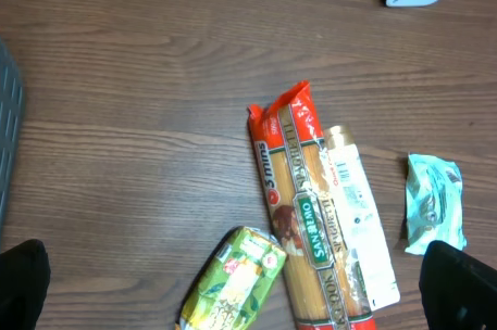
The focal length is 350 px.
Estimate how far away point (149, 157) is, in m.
0.40
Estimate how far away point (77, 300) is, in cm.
35.8
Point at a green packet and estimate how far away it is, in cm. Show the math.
Position in the image: (228, 295)
Edge pixels: (204, 272), (262, 304)
Size in pixels = √((262 - 204)² + (304 - 272)²) = 66 px
Real size ≈ 6.6 cm
Depth = focal length · real size / size in pixels = 350 · 6.6 / 66 = 35.0 cm
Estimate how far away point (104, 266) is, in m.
0.37
